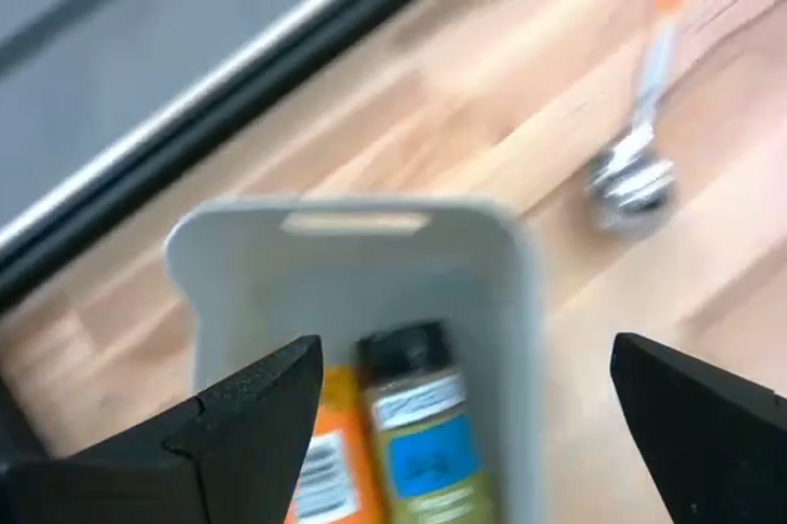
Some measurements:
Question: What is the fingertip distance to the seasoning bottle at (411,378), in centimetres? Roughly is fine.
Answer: Approximately 9 cm.

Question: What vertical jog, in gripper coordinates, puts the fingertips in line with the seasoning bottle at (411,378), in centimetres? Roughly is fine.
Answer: Down: 5 cm.

